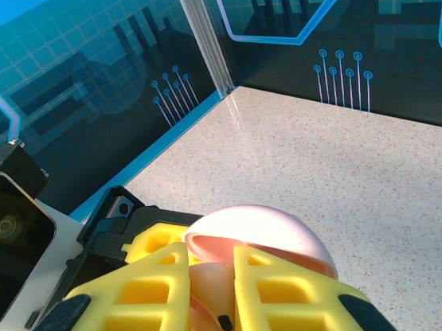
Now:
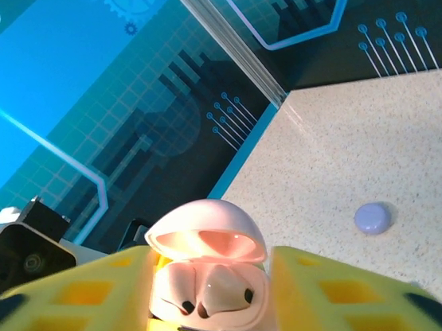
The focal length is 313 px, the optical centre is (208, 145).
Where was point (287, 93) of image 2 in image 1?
[234, 87]
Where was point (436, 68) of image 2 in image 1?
[367, 110]
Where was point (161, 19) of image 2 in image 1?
out of view
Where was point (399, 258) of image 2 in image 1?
hidden
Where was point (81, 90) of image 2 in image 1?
[20, 9]
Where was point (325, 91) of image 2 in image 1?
[270, 97]
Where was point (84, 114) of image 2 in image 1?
[15, 38]
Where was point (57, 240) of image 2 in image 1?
moved
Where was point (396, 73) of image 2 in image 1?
[335, 103]
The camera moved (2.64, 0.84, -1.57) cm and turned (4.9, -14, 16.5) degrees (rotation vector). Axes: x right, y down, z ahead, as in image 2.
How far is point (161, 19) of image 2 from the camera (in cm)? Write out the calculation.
In image 1: out of view, so can't triangulate
Estimated depth ≈ 77.9 cm
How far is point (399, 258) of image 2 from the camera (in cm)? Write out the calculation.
In image 1: hidden, so can't triangulate
Estimated depth ≈ 41.2 cm
